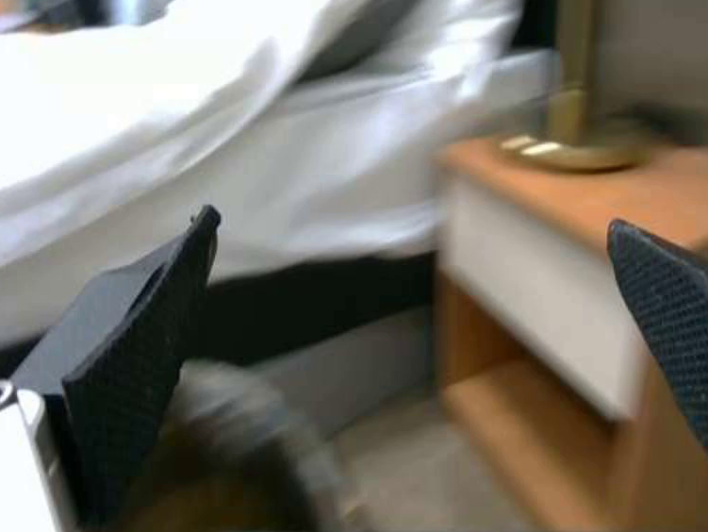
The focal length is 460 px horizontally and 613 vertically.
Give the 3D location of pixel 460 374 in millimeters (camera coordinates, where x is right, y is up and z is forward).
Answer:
(212, -160, 903)

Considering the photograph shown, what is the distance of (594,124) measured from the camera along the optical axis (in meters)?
0.666

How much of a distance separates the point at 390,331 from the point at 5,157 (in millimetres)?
645

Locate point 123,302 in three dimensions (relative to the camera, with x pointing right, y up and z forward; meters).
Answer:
(-0.044, -0.005, 0.091)

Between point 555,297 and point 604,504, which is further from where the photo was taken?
point 604,504

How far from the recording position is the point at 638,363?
460mm

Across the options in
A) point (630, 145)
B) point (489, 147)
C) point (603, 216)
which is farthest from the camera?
point (489, 147)

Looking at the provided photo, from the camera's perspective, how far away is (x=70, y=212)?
590mm

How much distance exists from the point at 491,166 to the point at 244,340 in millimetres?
445

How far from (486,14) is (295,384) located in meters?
0.606

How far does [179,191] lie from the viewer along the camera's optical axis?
25.47 inches

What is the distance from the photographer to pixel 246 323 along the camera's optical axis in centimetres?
75.8

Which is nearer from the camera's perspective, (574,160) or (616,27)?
(574,160)

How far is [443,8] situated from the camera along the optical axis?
0.797 metres

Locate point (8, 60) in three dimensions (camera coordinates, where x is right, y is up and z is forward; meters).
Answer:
(-0.451, 0.202, 0.614)

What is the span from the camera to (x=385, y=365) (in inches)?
37.55

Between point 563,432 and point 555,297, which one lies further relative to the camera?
point 563,432

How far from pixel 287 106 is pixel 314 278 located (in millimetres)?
224

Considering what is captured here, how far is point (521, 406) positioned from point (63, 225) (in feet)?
2.457

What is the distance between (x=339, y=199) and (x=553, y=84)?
1.526 ft

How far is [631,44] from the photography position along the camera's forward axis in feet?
2.384

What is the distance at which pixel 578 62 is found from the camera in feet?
2.127

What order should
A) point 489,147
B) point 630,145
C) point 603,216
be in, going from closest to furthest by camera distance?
point 603,216, point 630,145, point 489,147
